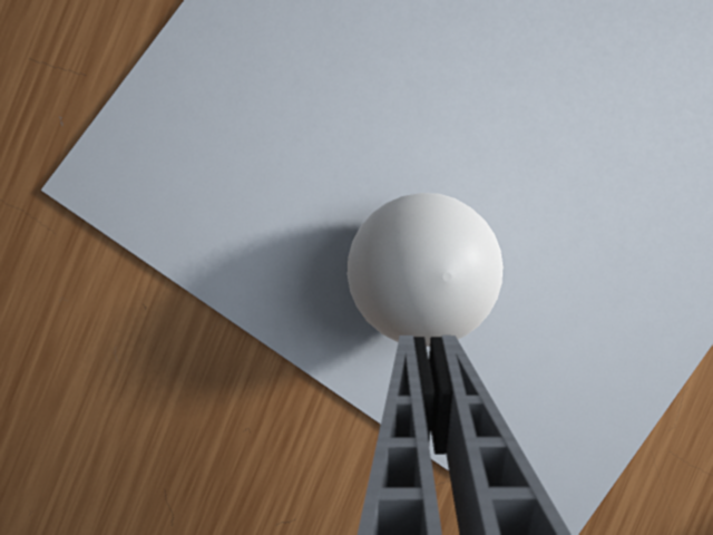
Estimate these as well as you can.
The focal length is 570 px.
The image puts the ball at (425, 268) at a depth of 6.1 in.
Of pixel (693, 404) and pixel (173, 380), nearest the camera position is pixel (173, 380).
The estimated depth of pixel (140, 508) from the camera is 7.8 in.
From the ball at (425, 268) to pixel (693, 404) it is 5.8 in.
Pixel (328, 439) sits 8.1 in from the camera.
